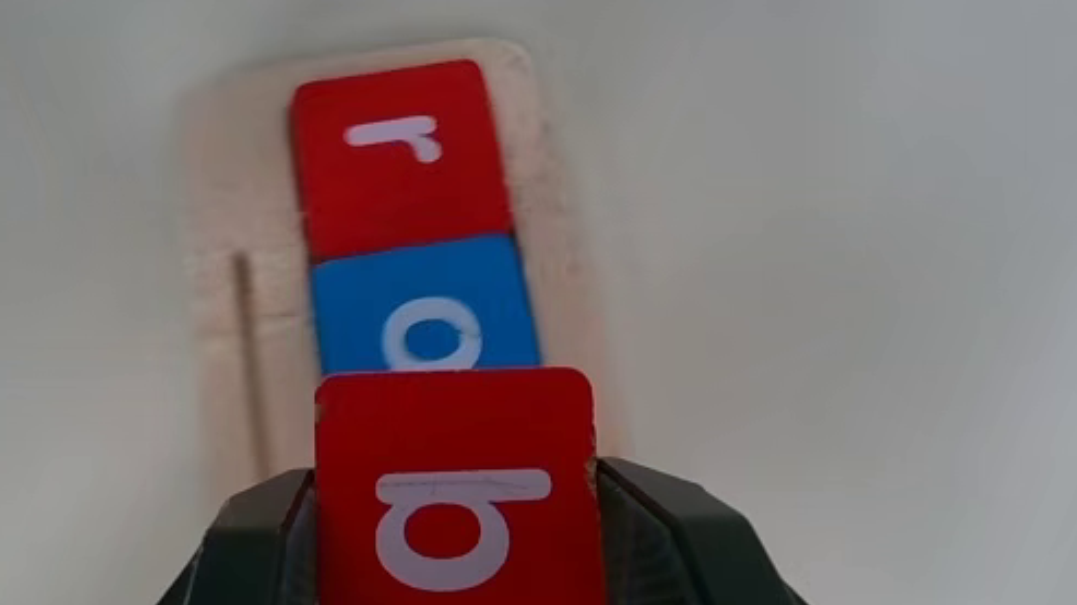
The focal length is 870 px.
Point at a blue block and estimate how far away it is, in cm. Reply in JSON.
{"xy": [438, 306], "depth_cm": 13.7}
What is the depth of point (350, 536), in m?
0.096
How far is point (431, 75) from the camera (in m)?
0.148
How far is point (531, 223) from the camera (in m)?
0.140
